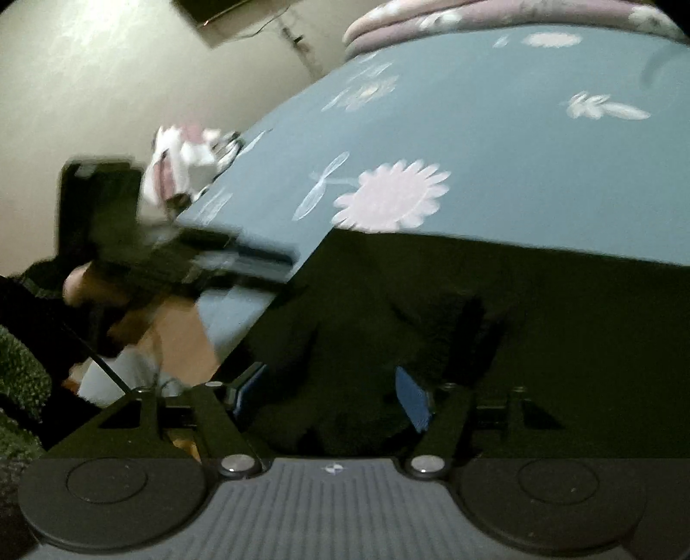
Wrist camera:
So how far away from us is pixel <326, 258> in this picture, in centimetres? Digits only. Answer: 31.1
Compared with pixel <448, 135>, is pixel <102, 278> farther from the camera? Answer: No
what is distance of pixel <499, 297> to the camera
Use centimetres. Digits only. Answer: 18.9
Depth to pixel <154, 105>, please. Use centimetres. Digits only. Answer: 134.2
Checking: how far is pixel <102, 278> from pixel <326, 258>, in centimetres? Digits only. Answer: 20.8
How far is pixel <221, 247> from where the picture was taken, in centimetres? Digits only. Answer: 26.9
